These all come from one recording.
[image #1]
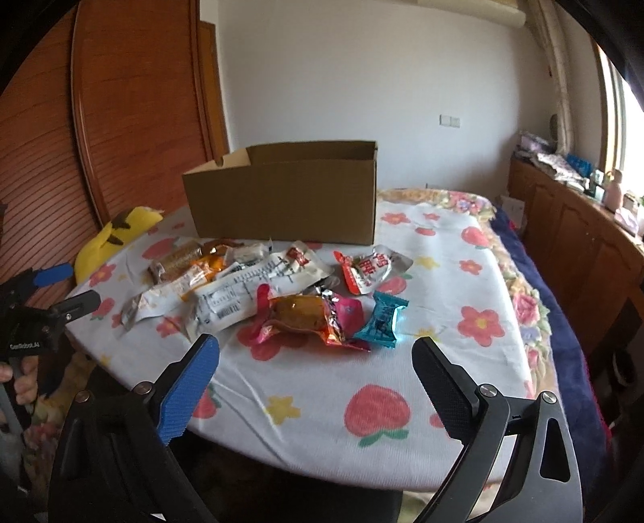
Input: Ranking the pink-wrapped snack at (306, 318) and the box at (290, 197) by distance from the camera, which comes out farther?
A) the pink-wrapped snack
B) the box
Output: B)
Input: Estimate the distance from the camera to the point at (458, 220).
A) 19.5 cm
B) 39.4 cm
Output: B)
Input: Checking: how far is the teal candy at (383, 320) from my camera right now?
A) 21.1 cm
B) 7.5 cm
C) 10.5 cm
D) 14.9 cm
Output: A)
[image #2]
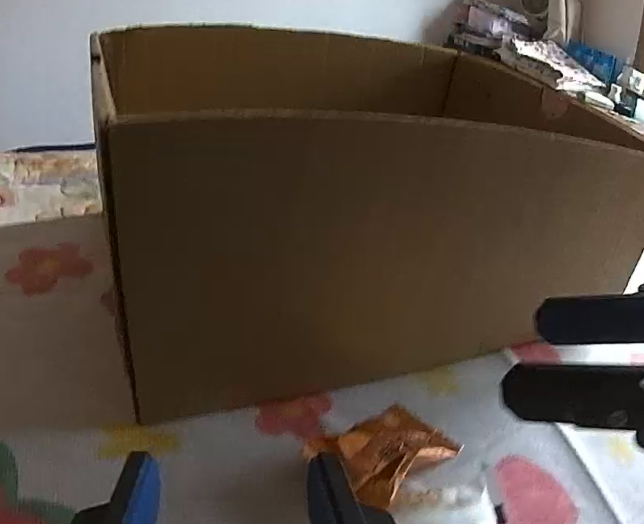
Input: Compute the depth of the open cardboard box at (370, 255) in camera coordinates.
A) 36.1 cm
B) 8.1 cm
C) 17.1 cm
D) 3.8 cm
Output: C)
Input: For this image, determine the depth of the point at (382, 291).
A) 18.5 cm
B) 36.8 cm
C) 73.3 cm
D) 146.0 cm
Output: A)
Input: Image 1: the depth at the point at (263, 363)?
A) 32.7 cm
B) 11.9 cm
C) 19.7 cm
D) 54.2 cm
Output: C)
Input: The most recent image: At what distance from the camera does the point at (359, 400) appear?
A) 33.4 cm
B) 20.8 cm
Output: B)
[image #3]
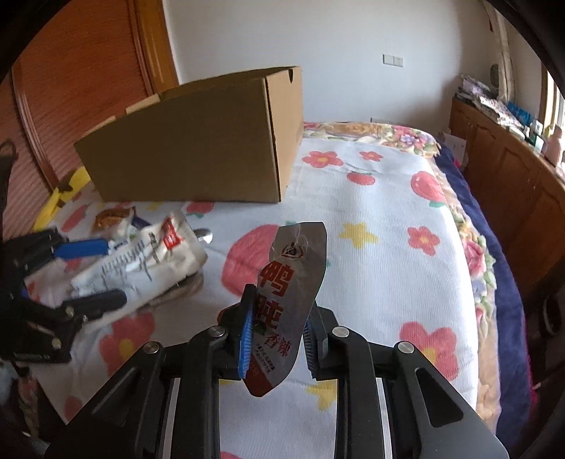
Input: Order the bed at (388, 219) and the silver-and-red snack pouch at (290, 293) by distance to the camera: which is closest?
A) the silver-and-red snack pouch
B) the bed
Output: A)
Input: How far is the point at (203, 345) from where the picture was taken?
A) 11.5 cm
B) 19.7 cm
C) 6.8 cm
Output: C)
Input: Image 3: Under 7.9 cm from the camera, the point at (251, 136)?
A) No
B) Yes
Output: A)
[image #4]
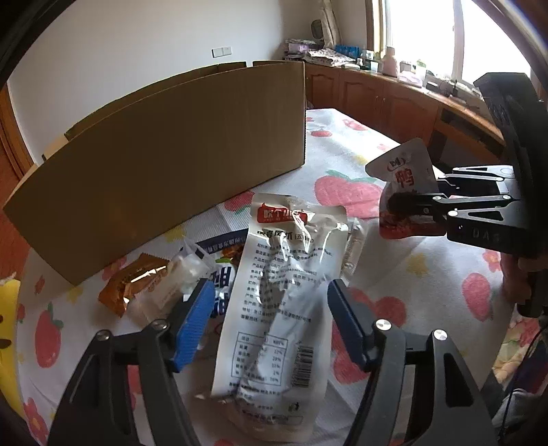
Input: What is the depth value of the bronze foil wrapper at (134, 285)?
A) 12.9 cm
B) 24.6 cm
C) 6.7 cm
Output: A)
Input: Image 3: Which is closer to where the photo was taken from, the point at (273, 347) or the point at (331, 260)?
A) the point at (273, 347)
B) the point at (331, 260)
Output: A)
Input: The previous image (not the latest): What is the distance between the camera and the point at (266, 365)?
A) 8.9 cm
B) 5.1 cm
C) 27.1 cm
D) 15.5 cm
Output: A)
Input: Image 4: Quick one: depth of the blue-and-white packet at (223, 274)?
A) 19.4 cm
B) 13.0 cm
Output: B)
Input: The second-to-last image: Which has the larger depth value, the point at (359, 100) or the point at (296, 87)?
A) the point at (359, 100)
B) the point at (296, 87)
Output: A)
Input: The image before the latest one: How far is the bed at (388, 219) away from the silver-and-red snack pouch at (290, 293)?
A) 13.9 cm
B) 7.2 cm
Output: A)
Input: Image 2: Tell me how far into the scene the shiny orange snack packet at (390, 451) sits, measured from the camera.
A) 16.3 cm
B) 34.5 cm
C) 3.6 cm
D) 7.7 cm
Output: A)
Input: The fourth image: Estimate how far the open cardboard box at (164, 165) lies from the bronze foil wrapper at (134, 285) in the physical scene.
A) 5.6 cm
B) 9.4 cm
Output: B)
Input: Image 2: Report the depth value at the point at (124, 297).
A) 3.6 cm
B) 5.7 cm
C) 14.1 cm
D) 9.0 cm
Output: C)
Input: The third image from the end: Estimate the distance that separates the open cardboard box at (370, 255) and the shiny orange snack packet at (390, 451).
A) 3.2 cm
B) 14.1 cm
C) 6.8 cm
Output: C)
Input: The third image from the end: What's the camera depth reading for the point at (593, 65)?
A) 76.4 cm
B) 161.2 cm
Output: B)
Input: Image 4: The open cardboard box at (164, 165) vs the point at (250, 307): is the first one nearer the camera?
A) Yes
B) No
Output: B)
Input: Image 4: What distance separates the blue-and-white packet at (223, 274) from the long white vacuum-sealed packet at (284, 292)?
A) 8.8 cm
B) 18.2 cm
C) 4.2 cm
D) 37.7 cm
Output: C)
